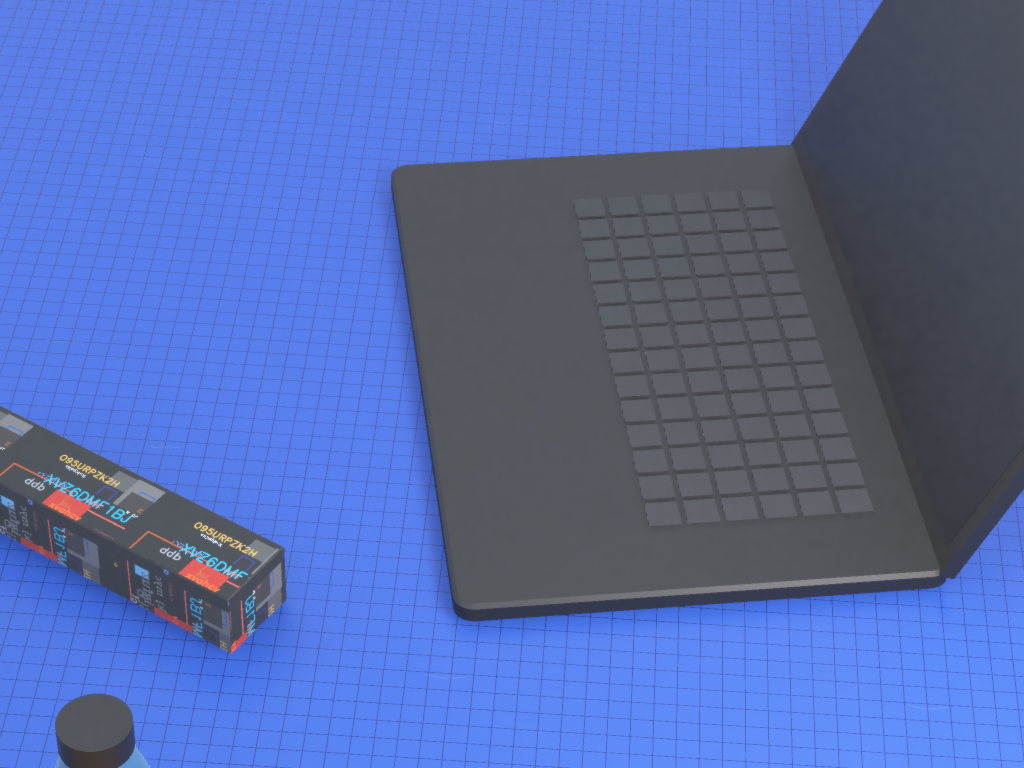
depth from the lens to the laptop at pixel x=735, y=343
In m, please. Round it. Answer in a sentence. The depth of the laptop at pixel x=735, y=343 is 1.4 meters.
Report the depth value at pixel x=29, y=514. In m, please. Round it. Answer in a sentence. The estimated depth of pixel x=29, y=514 from the camera is 1.2 meters.
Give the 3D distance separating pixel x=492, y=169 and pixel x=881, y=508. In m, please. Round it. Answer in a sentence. In the real scene, pixel x=492, y=169 and pixel x=881, y=508 are separated by 0.3 meters, point to point.
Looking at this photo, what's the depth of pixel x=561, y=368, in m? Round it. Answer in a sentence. The estimated depth of pixel x=561, y=368 from the camera is 1.3 meters.
